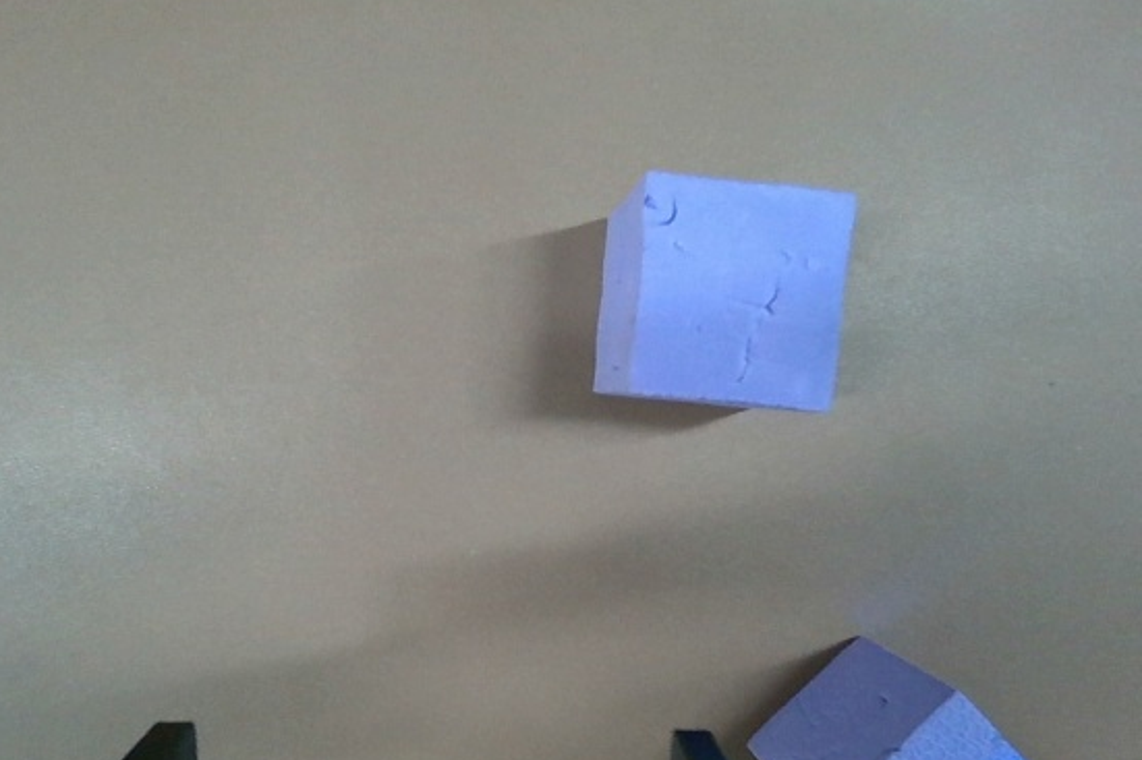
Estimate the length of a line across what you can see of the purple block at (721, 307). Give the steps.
Actual span: about 6.2 cm
Edge pixels: (712, 402), (735, 180)
Span in the image = sqrt((735 - 712)^2 + (402 - 180)^2) = 223 px
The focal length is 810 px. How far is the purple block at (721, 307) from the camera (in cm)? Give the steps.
Distance = focal length * actual span / span in the image = 810 * 6.2 / 223 = 22.5 cm
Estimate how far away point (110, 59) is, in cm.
26.8
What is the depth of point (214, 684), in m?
0.285
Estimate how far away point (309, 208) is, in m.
0.274
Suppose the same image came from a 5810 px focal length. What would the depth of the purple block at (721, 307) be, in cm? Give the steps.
Distance = focal length * actual span / span in the image = 5810 * 6.2 / 223 = 161.5 cm
